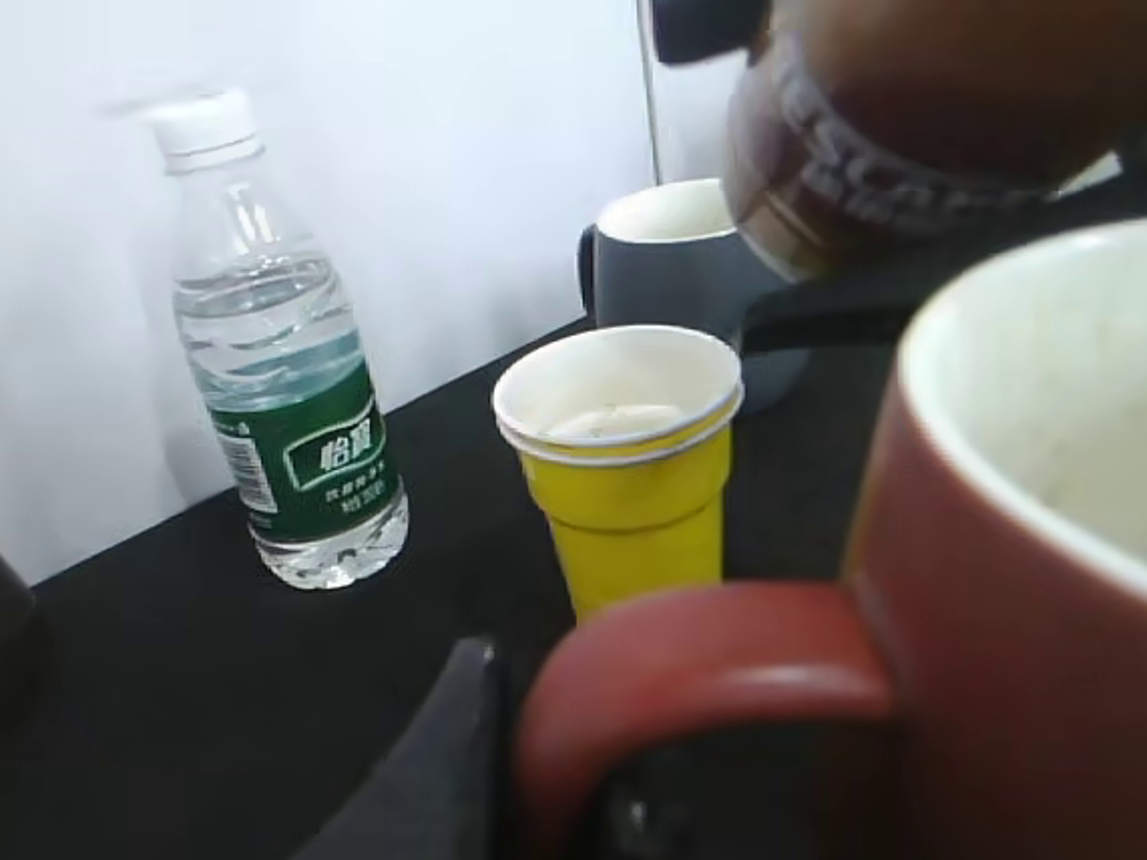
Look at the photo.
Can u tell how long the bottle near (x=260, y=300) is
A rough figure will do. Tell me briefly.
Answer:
About 0.17 meters, I think.
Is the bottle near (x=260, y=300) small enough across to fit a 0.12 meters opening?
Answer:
yes
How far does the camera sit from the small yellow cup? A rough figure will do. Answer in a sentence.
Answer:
I'd estimate 0.32 meters.
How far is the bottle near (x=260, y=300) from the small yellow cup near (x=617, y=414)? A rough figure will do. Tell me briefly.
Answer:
Around 0.12 meters, point to point.
